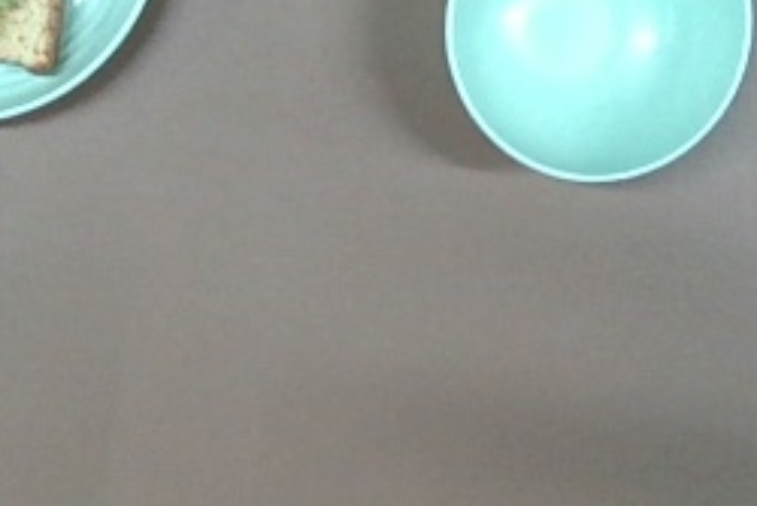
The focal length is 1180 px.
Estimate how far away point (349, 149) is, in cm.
57.5
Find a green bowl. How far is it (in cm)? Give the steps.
Position in the image: (598, 4)
Edges: (446, 25), (752, 25)
Size in pixels = 752 - 446 = 306 px
Physical size ≈ 13.6 cm
Distance from the camera = focal length · physical size / size in pixels = 1180 · 13.6 / 306 = 52.4 cm
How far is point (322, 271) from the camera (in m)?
0.584
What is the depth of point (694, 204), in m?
0.582
